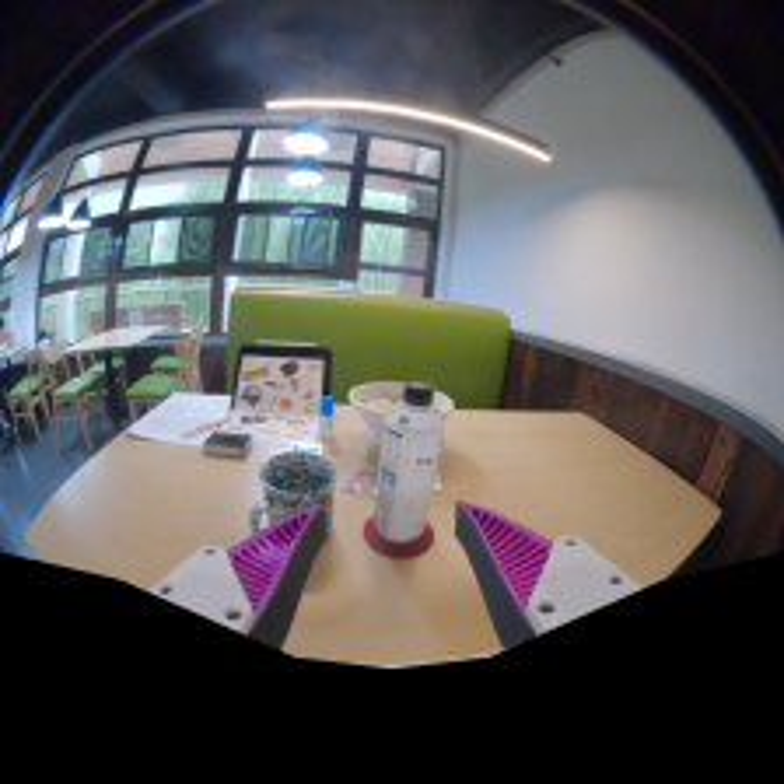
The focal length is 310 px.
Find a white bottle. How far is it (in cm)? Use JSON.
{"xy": [411, 435], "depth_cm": 29.5}
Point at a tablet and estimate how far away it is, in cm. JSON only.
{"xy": [288, 379], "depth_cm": 72.2}
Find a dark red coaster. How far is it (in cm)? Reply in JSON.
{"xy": [421, 544], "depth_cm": 33.6}
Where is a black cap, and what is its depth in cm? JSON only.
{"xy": [414, 393], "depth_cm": 30.2}
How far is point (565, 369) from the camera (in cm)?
104.7
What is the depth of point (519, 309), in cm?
178.1
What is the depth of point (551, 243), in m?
1.424
